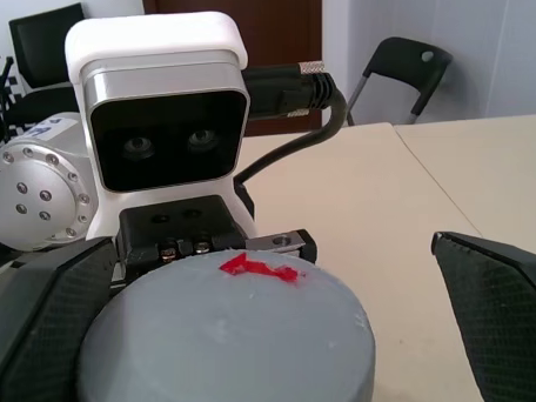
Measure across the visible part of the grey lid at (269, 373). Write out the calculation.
Actual span ≈ 4.7 cm
Edges: (80, 373), (373, 373)
Apparent span = 373 - 80 = 293 px
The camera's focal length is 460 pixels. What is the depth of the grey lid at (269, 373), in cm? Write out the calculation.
Distance from the camera = focal length · actual span / apparent span = 460 · 4.7 / 293 = 7.4 cm
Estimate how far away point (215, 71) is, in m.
0.124
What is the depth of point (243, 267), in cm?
9.3
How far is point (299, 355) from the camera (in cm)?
7.3
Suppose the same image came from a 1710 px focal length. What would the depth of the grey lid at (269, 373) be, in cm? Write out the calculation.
Distance from the camera = focal length · actual span / apparent span = 1710 · 4.7 / 293 = 27.4 cm
